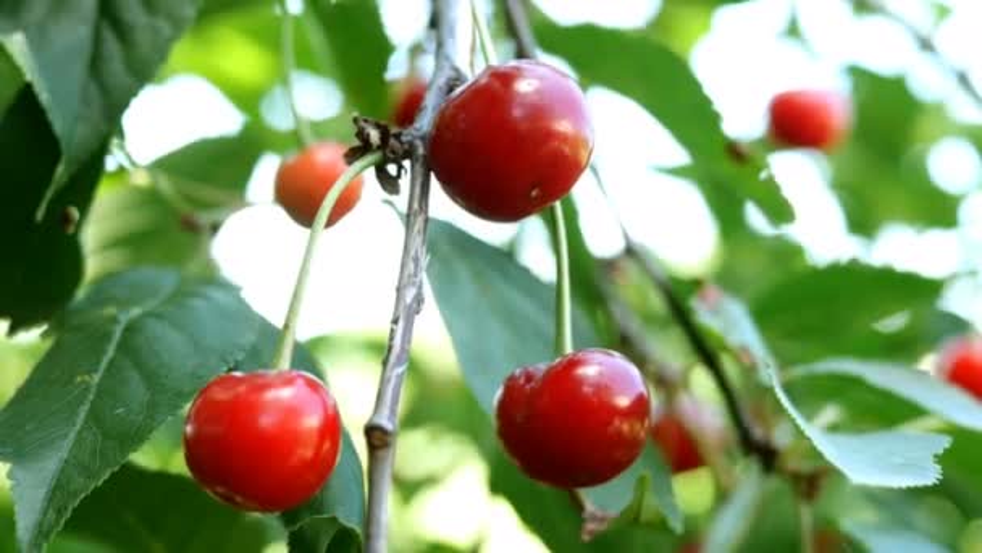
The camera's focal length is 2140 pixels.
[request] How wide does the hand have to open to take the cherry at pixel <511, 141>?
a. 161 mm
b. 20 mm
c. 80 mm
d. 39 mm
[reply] b. 20 mm
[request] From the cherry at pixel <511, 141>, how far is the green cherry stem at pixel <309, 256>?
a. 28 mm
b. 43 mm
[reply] a. 28 mm
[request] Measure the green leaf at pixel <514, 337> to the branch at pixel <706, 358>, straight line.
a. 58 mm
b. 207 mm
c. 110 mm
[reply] a. 58 mm
